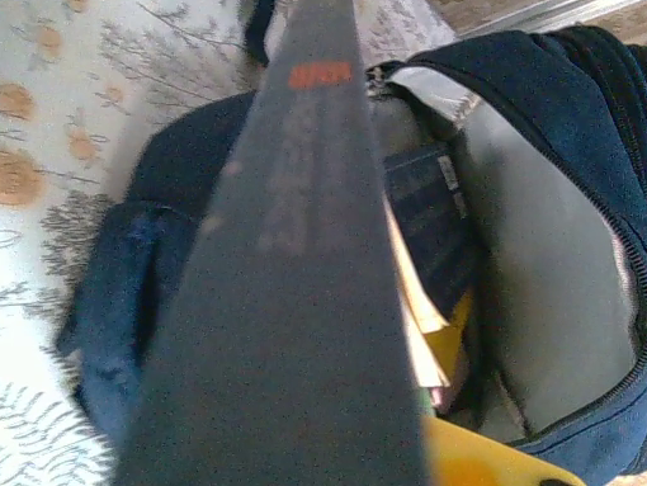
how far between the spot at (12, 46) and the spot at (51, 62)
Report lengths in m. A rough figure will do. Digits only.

0.02

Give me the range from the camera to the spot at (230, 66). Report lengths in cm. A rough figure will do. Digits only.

38

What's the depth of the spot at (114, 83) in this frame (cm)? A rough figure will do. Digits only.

30

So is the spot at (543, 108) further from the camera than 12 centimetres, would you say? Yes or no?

Yes

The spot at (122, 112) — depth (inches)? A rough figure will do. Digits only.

12

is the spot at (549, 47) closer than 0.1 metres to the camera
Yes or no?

No

